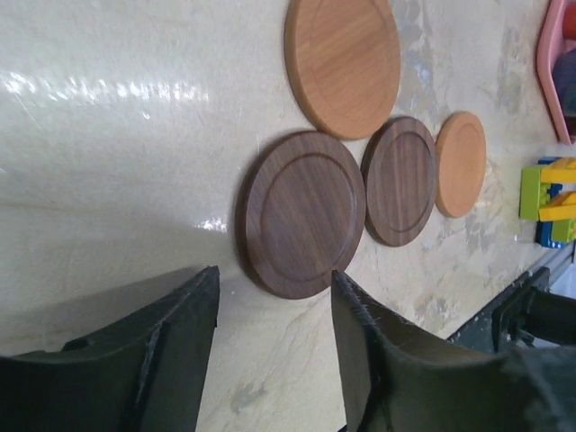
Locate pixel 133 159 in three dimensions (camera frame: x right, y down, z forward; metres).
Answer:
(-0.060, -0.022, 0.130)

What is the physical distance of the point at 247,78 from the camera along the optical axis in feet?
0.514

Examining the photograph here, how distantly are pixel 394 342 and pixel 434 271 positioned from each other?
25.0 cm

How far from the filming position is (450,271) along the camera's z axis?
1.070 ft

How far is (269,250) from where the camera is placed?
6.76 inches

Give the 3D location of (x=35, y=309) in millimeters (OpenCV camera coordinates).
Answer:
(-86, 30, 116)

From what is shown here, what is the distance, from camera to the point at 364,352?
0.085 m

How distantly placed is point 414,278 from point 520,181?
9.63 inches

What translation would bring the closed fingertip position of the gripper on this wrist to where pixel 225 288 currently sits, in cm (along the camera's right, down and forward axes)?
(-2.4, 0.8, 1.6)

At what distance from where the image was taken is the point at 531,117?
16.27 inches

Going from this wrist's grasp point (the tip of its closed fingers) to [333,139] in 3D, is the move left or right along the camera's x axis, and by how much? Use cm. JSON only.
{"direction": "right", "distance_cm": 2.9}

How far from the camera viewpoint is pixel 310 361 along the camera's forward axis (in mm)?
212

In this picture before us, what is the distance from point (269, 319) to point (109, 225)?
9.5 cm

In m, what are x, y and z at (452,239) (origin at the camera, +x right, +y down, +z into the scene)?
(0.145, 0.019, 0.319)

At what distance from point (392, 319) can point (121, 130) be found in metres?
0.111

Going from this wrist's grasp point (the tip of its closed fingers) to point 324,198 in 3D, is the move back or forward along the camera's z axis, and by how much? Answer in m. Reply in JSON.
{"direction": "forward", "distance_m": 0.043}

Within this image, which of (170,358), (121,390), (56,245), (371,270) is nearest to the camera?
(121,390)

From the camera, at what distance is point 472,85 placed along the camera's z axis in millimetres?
302

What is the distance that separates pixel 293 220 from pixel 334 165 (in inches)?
1.59

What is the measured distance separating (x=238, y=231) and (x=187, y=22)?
0.292 feet

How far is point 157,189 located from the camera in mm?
137

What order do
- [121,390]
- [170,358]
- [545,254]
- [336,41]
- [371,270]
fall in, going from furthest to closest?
[545,254]
[371,270]
[336,41]
[170,358]
[121,390]

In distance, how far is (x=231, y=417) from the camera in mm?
178

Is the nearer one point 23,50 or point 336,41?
point 23,50

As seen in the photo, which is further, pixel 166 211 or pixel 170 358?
pixel 166 211

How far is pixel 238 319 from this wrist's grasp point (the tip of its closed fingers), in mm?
39

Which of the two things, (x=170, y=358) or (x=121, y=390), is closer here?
(x=121, y=390)
